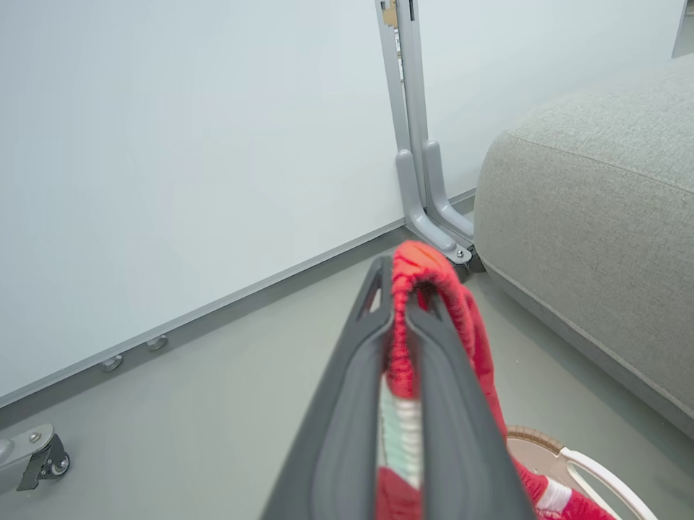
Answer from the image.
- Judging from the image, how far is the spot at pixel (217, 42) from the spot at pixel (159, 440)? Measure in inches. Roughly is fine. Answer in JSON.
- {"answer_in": 24}
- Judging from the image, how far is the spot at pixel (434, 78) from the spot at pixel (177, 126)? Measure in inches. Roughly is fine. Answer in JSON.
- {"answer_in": 18}
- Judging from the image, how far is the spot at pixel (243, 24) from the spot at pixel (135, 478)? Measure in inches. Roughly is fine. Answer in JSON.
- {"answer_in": 27}
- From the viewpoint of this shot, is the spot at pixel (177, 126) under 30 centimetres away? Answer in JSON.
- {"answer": false}
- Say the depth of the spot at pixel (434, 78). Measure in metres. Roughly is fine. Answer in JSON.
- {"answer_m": 0.67}
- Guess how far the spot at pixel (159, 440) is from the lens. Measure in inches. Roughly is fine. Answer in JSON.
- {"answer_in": 23}
